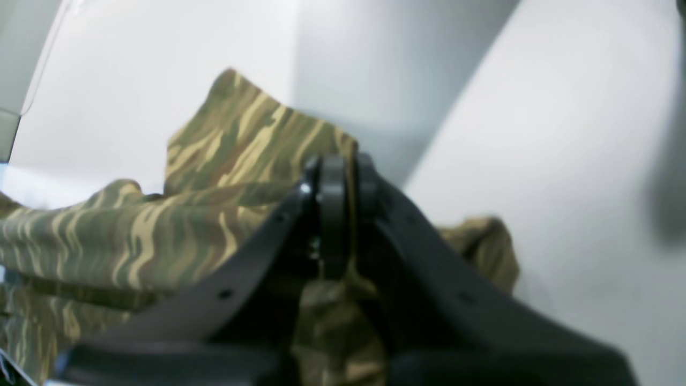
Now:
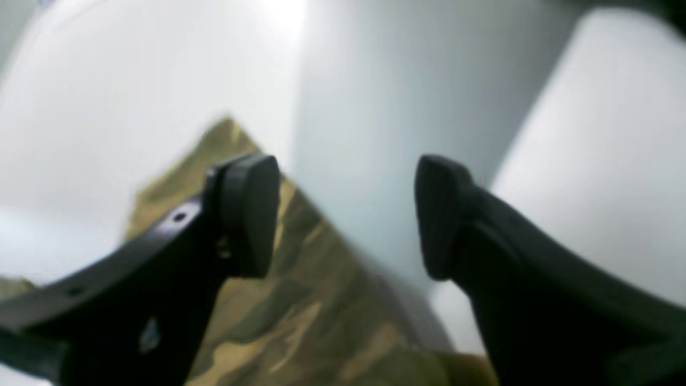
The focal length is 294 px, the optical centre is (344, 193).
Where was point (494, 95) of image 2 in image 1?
[454, 28]
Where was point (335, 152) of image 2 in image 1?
[319, 92]
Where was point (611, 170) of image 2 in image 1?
[546, 84]
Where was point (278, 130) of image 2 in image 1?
[273, 78]
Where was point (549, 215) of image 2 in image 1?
[491, 128]
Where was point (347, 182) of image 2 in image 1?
[329, 116]
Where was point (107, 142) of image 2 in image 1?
[136, 103]
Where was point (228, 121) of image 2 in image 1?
[231, 73]
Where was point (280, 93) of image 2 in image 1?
[274, 45]
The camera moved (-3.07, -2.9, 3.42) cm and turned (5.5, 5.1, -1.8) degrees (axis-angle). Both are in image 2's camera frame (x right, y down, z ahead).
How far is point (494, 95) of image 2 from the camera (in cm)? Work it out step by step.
Same point in image 1: (454, 28)
Lens distortion: small
Without the rotation = (454, 28) rotated by (-5.5, -5.1, 1.8) degrees = (425, 70)
Shift in x = 425 - 494 = -69 px
Pixels from centre = 425 - 344 = 81 px
Depth = (focal length · move right - pixels from centre · move ahead) / shift = (294 · (-3.07) - 81 · 3.42) / (-69) = (-902.58 - 277.02) / (-69) = -1179.6 / (-69) = 17.1 cm
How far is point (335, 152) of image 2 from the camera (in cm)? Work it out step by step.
Same point in image 1: (319, 92)
Lens distortion: small
Without the rotation = (319, 92) rotated by (-5.5, -5.1, 1.8) degrees = (296, 121)
Shift in x = 296 - 335 = -39 px
Pixels from centre = 296 - 344 = -48 px
Depth = (focal length · move right - pixels from centre · move ahead) / shift = (294 · (-3.07) - (-48) · 3.42) / (-39) = (-902.58 - (-164.16)) / (-39) = -738.42 / (-39) = 18.9 cm
